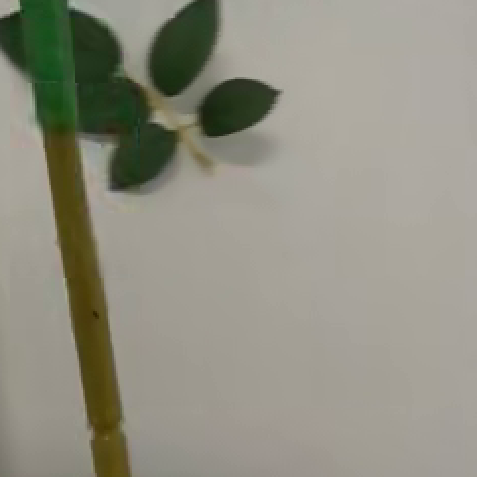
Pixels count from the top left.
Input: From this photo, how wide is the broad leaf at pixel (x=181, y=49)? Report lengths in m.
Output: Approx. 0.028 m
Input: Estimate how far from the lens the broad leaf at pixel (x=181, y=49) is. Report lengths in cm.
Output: Approx. 41.5 cm
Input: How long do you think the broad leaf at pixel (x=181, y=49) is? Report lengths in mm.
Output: Approx. 48 mm
